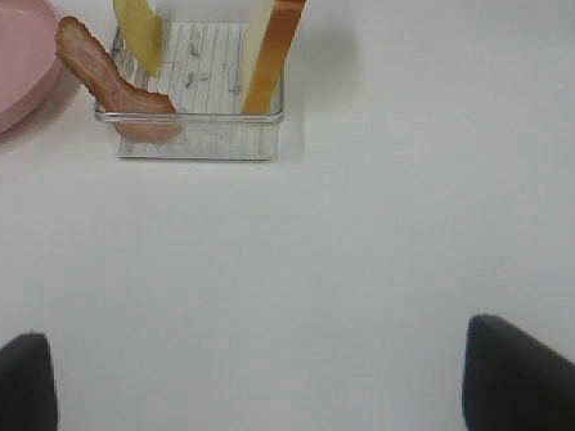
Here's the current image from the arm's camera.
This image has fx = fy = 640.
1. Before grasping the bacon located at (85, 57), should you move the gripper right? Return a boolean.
False
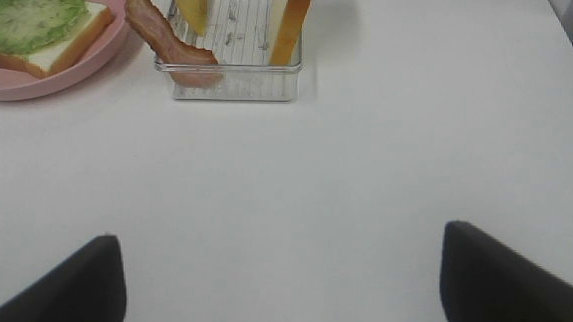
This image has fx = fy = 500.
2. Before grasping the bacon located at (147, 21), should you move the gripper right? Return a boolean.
False
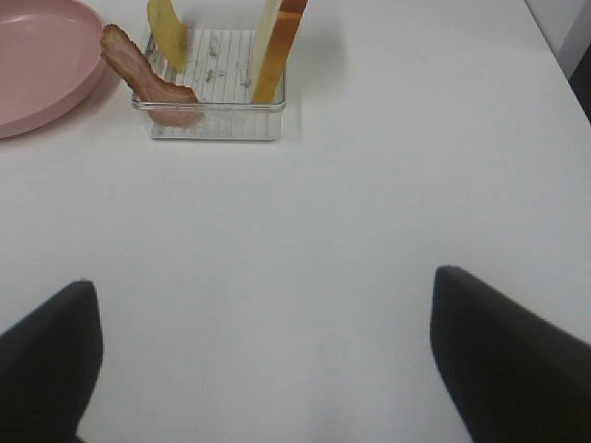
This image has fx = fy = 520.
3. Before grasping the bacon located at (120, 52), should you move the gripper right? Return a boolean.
False
